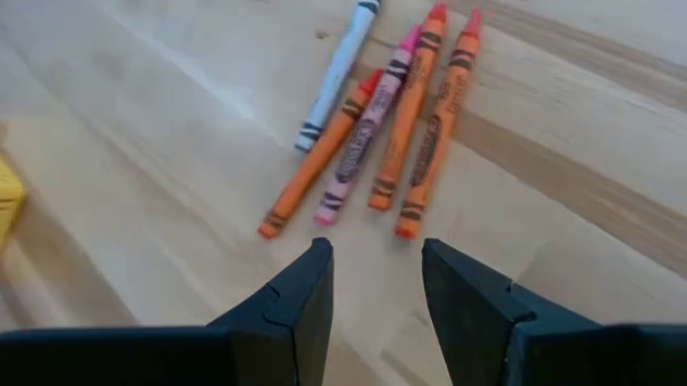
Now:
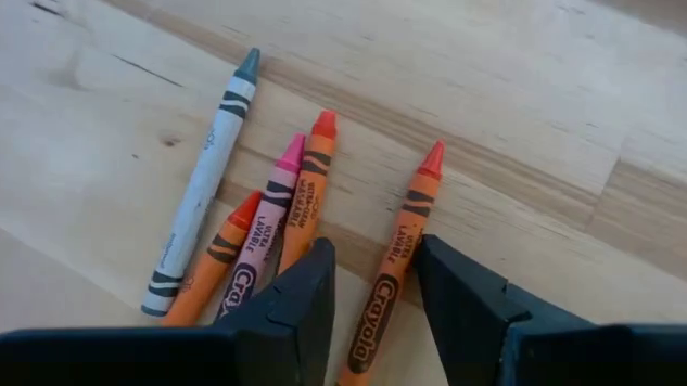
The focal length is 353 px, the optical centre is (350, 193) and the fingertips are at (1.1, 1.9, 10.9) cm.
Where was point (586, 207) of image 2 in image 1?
[680, 84]
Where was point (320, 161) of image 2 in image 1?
[432, 40]
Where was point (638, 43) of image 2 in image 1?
out of view
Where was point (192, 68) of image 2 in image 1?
out of view
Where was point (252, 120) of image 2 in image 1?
[382, 17]
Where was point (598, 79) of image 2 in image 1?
out of view
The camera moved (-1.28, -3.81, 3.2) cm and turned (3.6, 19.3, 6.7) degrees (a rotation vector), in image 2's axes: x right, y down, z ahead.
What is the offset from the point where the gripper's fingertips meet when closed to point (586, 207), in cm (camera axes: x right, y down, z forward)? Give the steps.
Same point in image 1: (680, 84)
Lens distortion: small
Without the rotation = (680, 84) rotated by (-3.6, -19.3, -6.7) degrees = (493, 103)
Disparity in y = 103 - 207 = -104 px
Pixels from centre = 103 - 193 = -90 px
Depth = (focal length * move down - pixels from centre * move ahead) / disparity = (353 * (-3.81) - (-90) * 3.2) / (-104) = (-1344.93 - (-288)) / (-104) = -1056.93 / (-104) = 10.2 cm
Right of the camera = (x - centre x) * depth / focal length = (586 - 350) * 10.2 / 353 = 6.8 cm
Down from the camera = (y - centre y) * depth / focal length = (207 - 193) * 10.2 / 353 = 0.4 cm
From the fingertips = (right, down, depth) - fingertips = (6.8, 0.4, 10.2) - (1.1, 1.9, 10.9) = (5.7, -1.5, -0.7) cm
Between the fingers? no
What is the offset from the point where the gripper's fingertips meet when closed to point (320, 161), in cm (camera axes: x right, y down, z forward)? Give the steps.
Same point in image 1: (432, 40)
Lens distortion: small
Without the rotation = (432, 40) rotated by (-3.6, -19.3, -6.7) degrees = (295, 66)
Disparity in y = 66 - 161 = -95 px
Pixels from centre = 66 - 193 = -127 px
Depth = (focal length * move down - pixels from centre * move ahead) / disparity = (353 * (-3.81) - (-127) * 3.2) / (-95) = (-1344.93 - (-406.4)) / (-95) = -938.53 / (-95) = 9.9 cm
Right of the camera = (x - centre x) * depth / focal length = (320 - 350) * 9.9 / 353 = -0.8 cm
Down from the camera = (y - centre y) * depth / focal length = (161 - 193) * 9.9 / 353 = -0.9 cm
From the fingertips = (right, down, depth) - fingertips = (-0.8, -0.9, 9.9) - (1.1, 1.9, 10.9) = (-1.9, -2.8, -1.0) cm
Between the fingers? no
